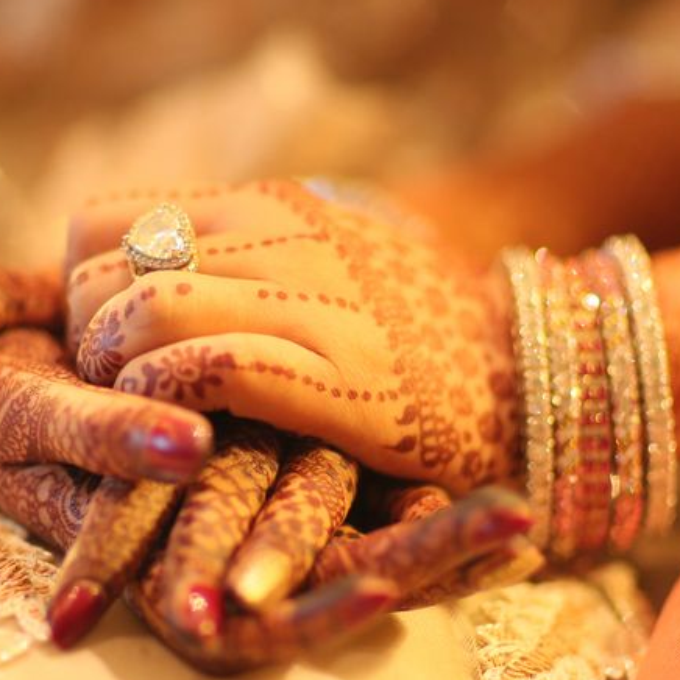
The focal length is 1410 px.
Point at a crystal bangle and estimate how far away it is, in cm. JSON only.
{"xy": [532, 382], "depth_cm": 29.3}
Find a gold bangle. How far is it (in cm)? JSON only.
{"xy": [562, 407], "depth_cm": 29.4}
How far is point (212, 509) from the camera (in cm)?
24.4
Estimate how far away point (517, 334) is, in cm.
29.7
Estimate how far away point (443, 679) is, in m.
0.26
